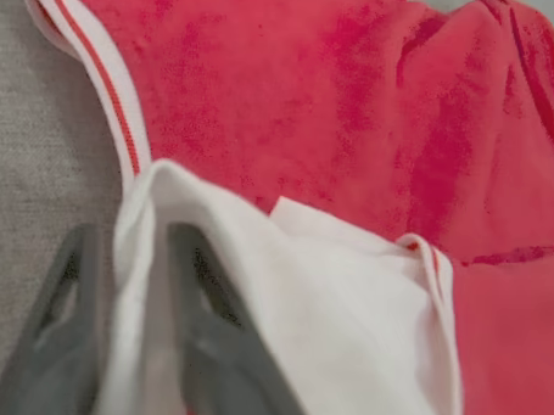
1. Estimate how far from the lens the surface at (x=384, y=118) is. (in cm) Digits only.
27.2
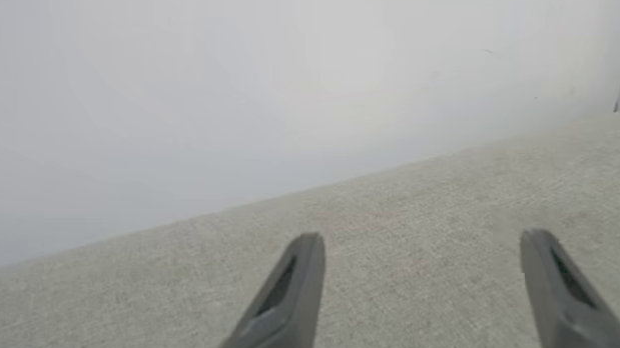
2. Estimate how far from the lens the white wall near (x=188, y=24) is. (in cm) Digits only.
36.8
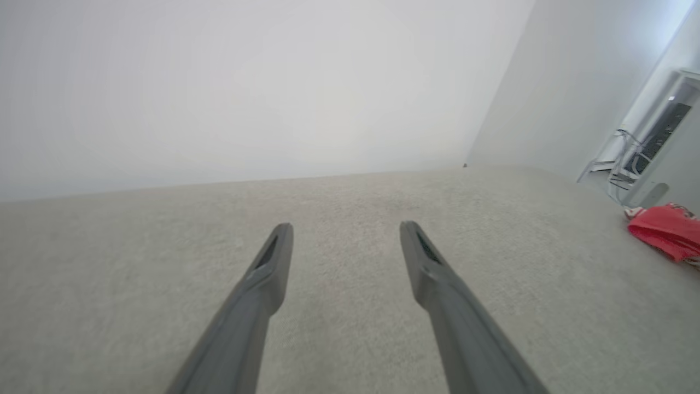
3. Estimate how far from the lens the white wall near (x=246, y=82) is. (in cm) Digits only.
39.3
